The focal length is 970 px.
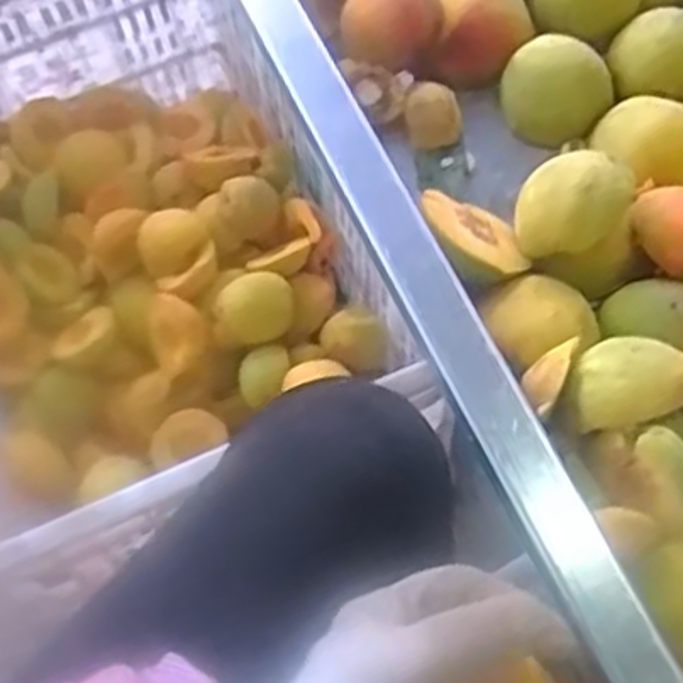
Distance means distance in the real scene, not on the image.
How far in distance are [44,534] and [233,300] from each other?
1.012 feet

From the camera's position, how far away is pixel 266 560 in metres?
0.386

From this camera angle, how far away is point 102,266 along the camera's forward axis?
878 mm

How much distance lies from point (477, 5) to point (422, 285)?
0.606ft

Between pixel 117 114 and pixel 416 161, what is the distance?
543 mm

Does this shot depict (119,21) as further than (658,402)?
Yes

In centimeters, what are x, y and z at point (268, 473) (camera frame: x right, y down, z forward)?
(-2.9, 5.3, 38.3)

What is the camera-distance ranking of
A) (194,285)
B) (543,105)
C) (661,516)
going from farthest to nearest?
1. (194,285)
2. (543,105)
3. (661,516)

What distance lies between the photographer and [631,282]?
0.456 m

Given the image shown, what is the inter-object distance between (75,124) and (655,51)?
63.2 centimetres

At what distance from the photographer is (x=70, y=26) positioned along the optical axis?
0.940 metres

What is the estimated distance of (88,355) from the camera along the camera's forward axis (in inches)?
33.74

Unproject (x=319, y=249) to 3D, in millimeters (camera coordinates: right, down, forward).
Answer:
(-18, -76, 840)

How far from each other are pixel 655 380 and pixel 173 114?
2.296ft

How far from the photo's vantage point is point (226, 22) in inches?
39.48

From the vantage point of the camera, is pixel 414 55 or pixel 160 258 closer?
pixel 414 55

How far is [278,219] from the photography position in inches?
33.78

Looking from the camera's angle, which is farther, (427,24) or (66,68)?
(66,68)

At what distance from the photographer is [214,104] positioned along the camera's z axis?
1.011 metres

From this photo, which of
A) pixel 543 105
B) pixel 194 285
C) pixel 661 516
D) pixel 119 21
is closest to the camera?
pixel 661 516

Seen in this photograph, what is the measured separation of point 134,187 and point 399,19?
0.437m

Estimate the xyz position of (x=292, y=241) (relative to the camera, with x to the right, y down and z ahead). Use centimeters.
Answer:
(-4.2, -8.5, 85.9)

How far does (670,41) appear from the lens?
1.652ft
